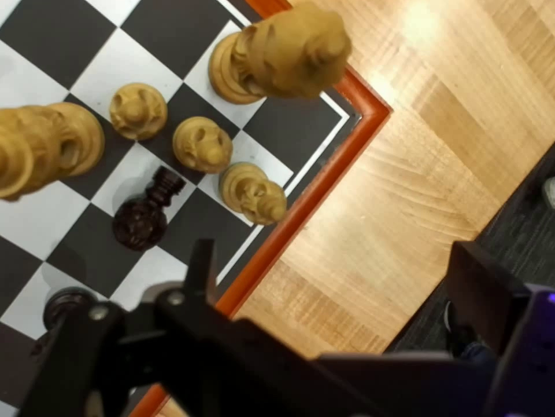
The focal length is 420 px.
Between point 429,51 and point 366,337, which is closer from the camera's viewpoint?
point 429,51

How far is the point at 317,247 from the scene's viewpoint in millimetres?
285

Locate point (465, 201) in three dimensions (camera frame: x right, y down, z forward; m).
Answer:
(0.135, -0.005, 0.312)

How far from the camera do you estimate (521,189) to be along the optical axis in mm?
1662

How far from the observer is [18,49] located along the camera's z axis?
19.5 cm

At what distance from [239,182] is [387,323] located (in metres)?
0.168

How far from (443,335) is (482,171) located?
163.9cm

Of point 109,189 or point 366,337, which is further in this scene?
point 366,337

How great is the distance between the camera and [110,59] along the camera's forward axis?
20.7 cm

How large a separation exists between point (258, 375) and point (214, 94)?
0.174 meters

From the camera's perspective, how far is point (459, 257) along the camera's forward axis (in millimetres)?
155

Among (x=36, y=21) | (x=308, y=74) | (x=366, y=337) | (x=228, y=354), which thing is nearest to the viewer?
(x=228, y=354)

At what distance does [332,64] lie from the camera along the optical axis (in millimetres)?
116

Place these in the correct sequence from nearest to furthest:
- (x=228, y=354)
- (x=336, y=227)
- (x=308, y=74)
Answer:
(x=228, y=354), (x=308, y=74), (x=336, y=227)

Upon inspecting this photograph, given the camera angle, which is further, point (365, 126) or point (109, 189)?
point (365, 126)

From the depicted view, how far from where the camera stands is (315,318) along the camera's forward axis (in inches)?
11.66

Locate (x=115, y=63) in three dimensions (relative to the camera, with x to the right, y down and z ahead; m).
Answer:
(-0.081, -0.072, 0.208)

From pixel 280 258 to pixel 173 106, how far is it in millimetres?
118

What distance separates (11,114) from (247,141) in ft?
0.436

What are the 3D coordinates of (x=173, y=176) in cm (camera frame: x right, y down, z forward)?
(-5.2, -1.6, 21.2)

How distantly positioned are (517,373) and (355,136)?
19.4cm

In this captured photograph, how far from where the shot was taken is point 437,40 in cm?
27.8

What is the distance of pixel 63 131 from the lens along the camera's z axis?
154mm
